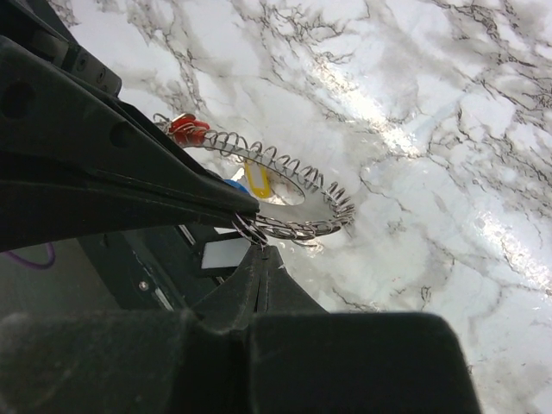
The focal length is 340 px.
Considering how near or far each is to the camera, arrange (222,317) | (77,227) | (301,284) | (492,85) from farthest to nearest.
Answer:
1. (301,284)
2. (492,85)
3. (77,227)
4. (222,317)

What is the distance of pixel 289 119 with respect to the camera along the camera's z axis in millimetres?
333

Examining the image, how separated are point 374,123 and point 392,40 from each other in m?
0.07

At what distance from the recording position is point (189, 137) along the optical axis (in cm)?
24.8

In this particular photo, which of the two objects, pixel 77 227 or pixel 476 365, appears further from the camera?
pixel 476 365

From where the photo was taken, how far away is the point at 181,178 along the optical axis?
0.405ft

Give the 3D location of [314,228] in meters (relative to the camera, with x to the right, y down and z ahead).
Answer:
(0.020, 0.011, 0.184)

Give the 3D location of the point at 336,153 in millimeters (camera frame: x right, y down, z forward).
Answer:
(55, -52, 317)

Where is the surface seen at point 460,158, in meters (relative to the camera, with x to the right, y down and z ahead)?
(0.152, -0.042, 0.281)

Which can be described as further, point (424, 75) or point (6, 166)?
point (424, 75)

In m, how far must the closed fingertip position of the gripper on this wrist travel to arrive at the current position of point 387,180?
0.19

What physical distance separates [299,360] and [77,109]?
0.274ft

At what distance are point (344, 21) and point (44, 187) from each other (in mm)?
310

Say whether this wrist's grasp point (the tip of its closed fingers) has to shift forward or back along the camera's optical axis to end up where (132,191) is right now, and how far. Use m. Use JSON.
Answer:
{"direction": "back", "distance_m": 0.037}

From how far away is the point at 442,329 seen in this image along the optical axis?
33mm

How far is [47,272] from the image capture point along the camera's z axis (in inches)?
17.80

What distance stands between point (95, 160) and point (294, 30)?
29.4 centimetres

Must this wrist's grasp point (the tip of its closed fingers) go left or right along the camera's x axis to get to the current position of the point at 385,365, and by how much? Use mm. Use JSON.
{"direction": "right", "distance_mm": 16}

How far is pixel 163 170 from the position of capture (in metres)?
0.12

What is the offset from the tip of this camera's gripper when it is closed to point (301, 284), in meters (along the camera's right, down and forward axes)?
(0.029, 0.054, 0.180)

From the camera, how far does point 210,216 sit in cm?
14.1

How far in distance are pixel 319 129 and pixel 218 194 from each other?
0.675 feet

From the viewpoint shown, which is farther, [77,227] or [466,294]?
[466,294]

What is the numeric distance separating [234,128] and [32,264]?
0.35 metres

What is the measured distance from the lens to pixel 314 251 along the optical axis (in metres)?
0.33

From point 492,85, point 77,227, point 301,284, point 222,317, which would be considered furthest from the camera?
point 301,284

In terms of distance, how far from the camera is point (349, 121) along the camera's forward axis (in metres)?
0.31
